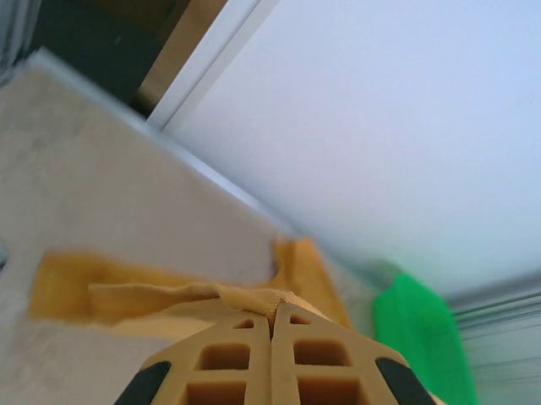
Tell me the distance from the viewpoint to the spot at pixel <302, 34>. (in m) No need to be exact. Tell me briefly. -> Approximately 0.54 m.
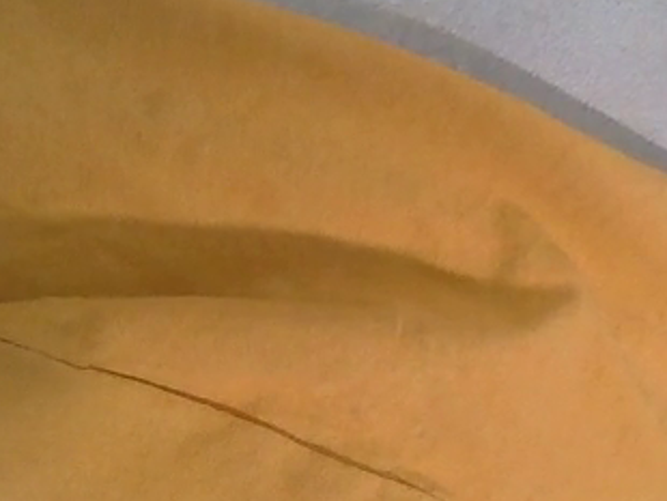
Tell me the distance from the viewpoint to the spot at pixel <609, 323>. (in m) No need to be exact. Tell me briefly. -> Approximately 0.19 m.
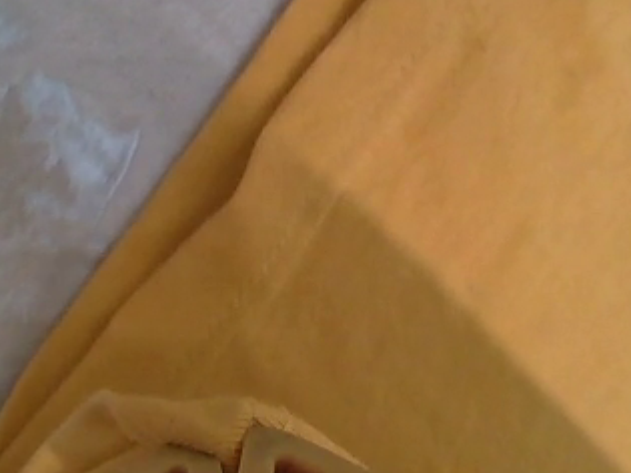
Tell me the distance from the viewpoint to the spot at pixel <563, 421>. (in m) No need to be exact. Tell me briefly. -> Approximately 0.20 m.
